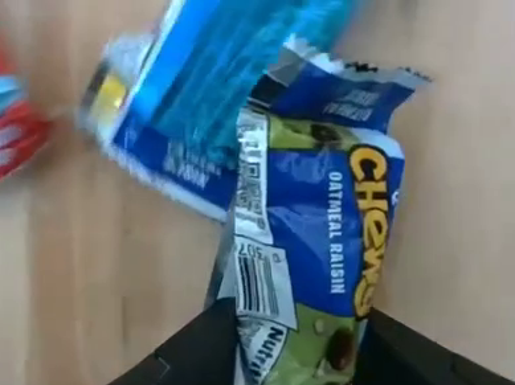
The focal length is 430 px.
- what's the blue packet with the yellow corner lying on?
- it's lying on a light wood-look surface.
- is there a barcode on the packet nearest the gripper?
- yes, there's a barcode on its side.
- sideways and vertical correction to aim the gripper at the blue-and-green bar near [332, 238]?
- It needs 0.5 cm to the right and 3.0 cm up.
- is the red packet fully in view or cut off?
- cut off at the left edge
